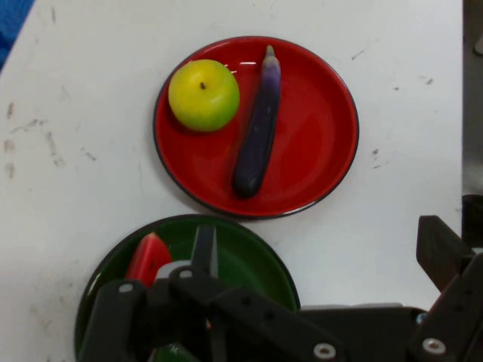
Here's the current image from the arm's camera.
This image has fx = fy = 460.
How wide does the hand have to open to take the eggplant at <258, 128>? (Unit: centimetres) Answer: 3.0 cm, roughly.
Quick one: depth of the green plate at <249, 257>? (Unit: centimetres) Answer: Roughly 47.0 cm.
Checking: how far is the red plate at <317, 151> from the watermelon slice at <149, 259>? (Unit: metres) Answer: Roughly 0.239 m.
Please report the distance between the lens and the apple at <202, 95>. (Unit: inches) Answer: It's about 19.9 in away.
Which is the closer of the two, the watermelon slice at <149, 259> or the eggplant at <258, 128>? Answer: The nearer one is the watermelon slice.
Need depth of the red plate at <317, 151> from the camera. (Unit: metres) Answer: Roughly 0.538 m.
